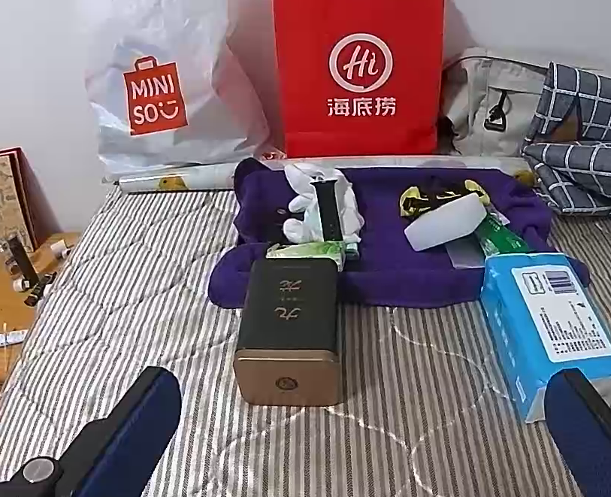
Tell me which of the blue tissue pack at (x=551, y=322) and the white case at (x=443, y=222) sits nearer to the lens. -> the blue tissue pack
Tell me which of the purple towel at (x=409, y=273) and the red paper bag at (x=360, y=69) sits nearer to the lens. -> the purple towel
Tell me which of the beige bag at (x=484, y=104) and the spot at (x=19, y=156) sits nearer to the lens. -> the beige bag at (x=484, y=104)
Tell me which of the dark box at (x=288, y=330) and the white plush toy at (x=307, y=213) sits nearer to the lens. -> the dark box
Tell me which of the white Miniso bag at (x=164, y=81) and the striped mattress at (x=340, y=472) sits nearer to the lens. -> the striped mattress
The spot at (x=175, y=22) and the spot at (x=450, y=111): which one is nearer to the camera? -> the spot at (x=175, y=22)
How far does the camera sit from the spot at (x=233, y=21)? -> 0.561 meters
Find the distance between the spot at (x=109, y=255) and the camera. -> 0.551 meters
